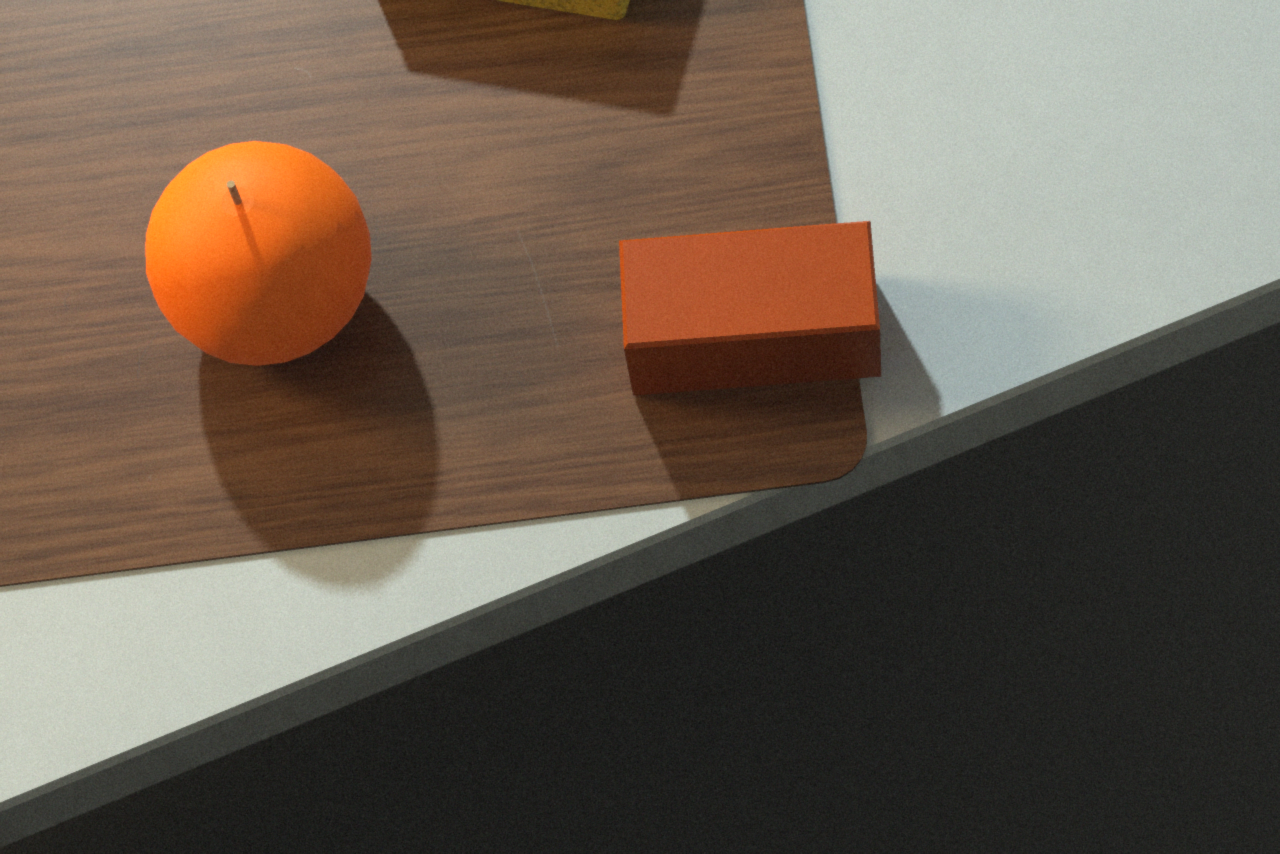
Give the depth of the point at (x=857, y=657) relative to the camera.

~173.8 centimetres

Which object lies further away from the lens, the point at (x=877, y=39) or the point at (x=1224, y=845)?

the point at (x=1224, y=845)

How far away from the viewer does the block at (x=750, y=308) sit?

~90.4 centimetres

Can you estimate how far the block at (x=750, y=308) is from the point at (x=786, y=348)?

~1.6 centimetres

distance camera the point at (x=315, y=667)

~90.3 centimetres

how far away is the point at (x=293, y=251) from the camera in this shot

~89.8 centimetres

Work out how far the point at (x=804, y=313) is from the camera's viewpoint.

~90.2 centimetres

